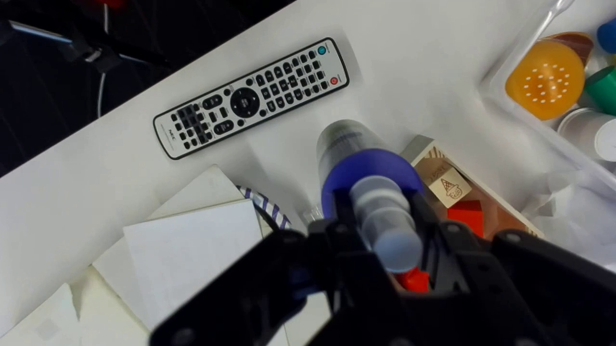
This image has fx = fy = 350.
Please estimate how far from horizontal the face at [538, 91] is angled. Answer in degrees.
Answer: 10°
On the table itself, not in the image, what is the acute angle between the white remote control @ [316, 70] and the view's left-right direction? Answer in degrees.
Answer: 23°
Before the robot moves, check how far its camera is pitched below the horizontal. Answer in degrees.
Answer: 81°
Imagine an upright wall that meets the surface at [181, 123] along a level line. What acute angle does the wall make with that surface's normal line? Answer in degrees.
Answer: 2°
